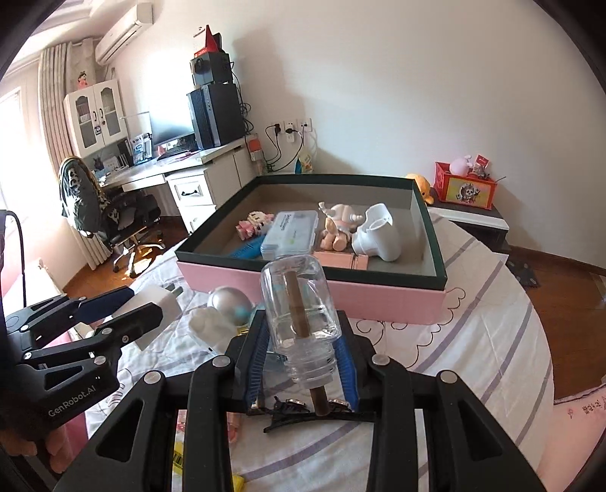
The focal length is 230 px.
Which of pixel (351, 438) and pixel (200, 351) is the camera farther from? pixel (200, 351)
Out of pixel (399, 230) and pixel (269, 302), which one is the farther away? pixel (399, 230)
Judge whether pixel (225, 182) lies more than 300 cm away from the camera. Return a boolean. false
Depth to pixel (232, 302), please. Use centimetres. 20.0 cm
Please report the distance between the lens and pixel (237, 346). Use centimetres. 9.0 cm
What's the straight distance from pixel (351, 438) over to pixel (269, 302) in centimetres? 11.9 cm
